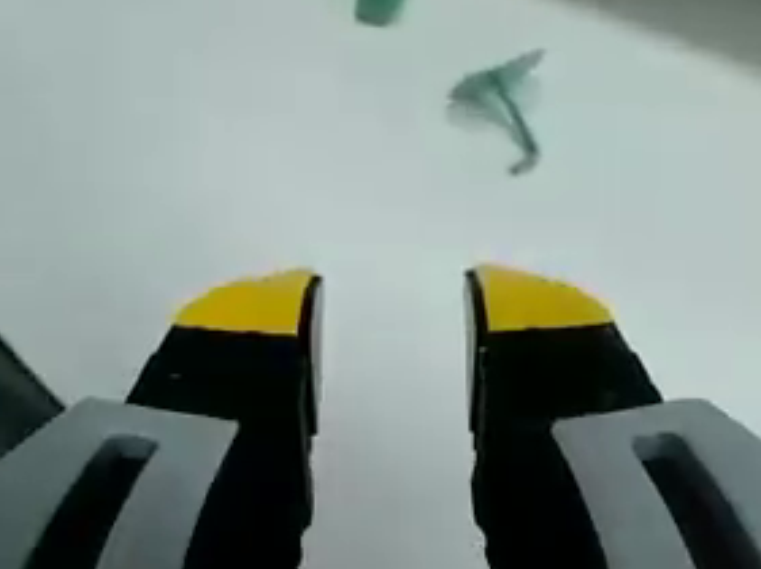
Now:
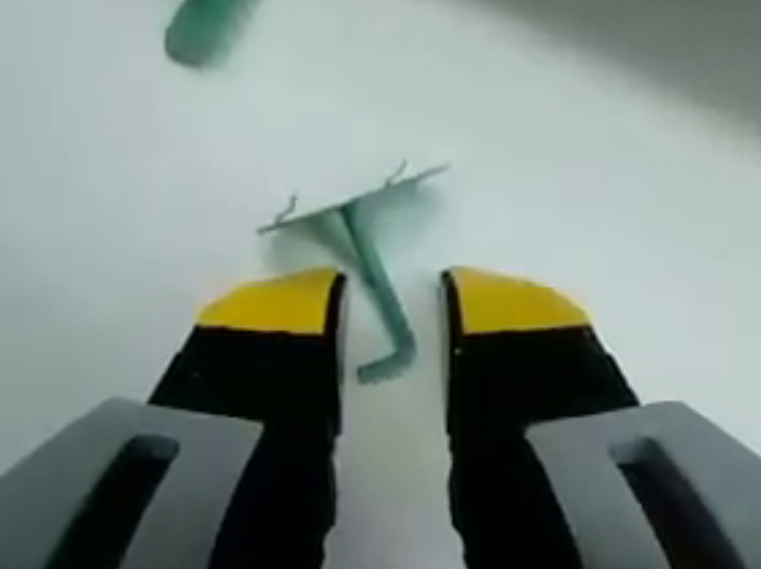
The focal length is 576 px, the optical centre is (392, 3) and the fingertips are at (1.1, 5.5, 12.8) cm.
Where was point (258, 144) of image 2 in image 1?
[430, 61]
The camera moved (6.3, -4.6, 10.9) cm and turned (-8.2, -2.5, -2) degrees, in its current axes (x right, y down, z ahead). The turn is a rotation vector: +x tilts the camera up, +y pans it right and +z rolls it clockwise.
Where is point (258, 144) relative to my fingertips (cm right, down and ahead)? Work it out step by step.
Same point in image 1: (430, 61)
Lens distortion: small
Without the rotation = (430, 61) rotated by (8.2, 2.5, 2) degrees = (455, -20)
Disparity in x = 455 − 258 = 197 px
Pixels from centre = 455 − 392 = 63 px
Depth = (focal length × move right − pixels from centre × move ahead) ÷ disparity = (576 × 6.3 − 63 × 10.9) ÷ 197 = (3628.8 − 686.7) ÷ 197 = 2942.1 ÷ 197 = 14.9 cm
Right of the camera ≈ -3.6 cm
Down from the camera ≈ 3.8 cm
From the fingertips = (right, down, depth) − fingertips = (-3.6, 3.8, 14.9) − (1.1, 5.5, 12.8) = (-4.7, -1.7, 2.1) cm
Is that point where the fingertips would close? no
